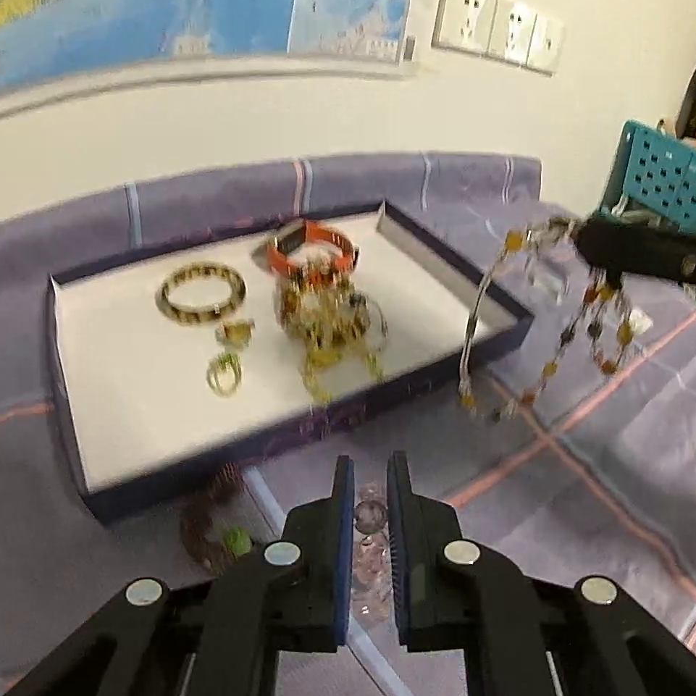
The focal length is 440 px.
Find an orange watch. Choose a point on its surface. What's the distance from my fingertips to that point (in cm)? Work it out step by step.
Where the fingertips would meet: pixel (365, 473), depth ≈ 13.1 cm
Orange watch: pixel (286, 242), depth ≈ 34.3 cm
Forward = object depth - fingertip depth = 34.3 - 13.1 = 21.2 cm
Right of the fingertips ≈ -6.4 cm
Down from the fingertips ≈ -12.8 cm
Distance = √(forward² + right² + down²) = √(21.2² + (-6.4)² + (-12.8)²) = 25.6 cm
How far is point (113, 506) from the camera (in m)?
0.169
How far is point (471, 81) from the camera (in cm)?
47.5
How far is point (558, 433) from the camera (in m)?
0.265
